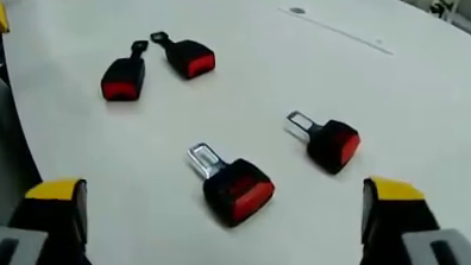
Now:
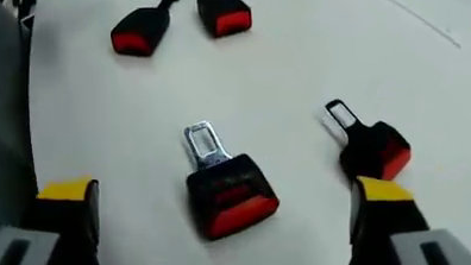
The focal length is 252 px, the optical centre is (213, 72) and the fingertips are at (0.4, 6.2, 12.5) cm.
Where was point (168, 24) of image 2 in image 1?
[144, 71]
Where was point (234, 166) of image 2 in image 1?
[236, 167]
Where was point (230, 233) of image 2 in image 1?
[246, 216]
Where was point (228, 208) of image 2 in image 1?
[241, 196]
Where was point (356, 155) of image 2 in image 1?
[318, 145]
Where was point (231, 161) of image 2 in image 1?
[232, 164]
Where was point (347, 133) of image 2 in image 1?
[308, 133]
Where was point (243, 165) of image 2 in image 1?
[242, 165]
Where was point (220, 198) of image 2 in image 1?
[233, 190]
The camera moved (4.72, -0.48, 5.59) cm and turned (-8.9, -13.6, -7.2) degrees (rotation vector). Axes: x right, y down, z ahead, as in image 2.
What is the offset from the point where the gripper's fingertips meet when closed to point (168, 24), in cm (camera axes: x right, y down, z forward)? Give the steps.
Match in image 1: (144, 71)
Lens distortion: small
Corrected for the turn = (144, 71) rotated by (8.9, 13.6, 7.2) degrees = (208, 27)
Shift in x = 208 - 168 = 40 px
Pixels from centre = 208 - 213 = -5 px
Depth = (focal length * move right - pixels from centre * move ahead) / shift = (252 * 4.72 - (-5) * 5.59) / 40 = (1189.44 - (-27.95)) / 40 = 1217.39 / 40 = 30.4 cm
Right of the camera ~ -5.6 cm
Down from the camera ~ -6.0 cm
Offset = (right, down, depth) - fingertips = (-5.6, -6.0, 30.4) - (0.4, 6.2, 12.5) = (-6.0, -12.2, 17.9) cm
If I closed now, would that point be between the fingertips? no
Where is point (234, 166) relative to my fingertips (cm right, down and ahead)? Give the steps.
Match in image 1: (236, 167)
Lens distortion: small
Corrected for the turn = (236, 167) rotated by (8.9, 13.6, 7.2) degrees = (286, 133)
Shift in x = 286 - 234 = 52 px
Pixels from centre = 286 - 213 = 73 px
Depth = (focal length * move right - pixels from centre * move ahead) / shift = (252 * 4.72 - 73 * 5.59) / 52 = (1189.44 - 408.07) / 52 = 781.37 / 52 = 15.0 cm
Right of the camera ~ 1.3 cm
Down from the camera ~ 5.9 cm
Offset = (right, down, depth) - fingertips = (1.3, 5.9, 15.0) - (0.4, 6.2, 12.5) = (0.9, -0.3, 2.5) cm
If I closed now, would that point be between the fingertips? no
